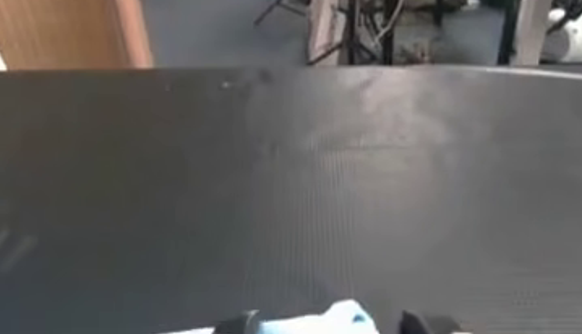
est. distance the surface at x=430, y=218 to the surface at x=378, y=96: 15.3 centimetres
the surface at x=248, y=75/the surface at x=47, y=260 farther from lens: the surface at x=248, y=75
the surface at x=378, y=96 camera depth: 41.4 centimetres
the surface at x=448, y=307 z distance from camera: 23.1 centimetres
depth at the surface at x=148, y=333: 22.9 centimetres
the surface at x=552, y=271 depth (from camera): 24.6 centimetres
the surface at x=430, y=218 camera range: 28.5 centimetres
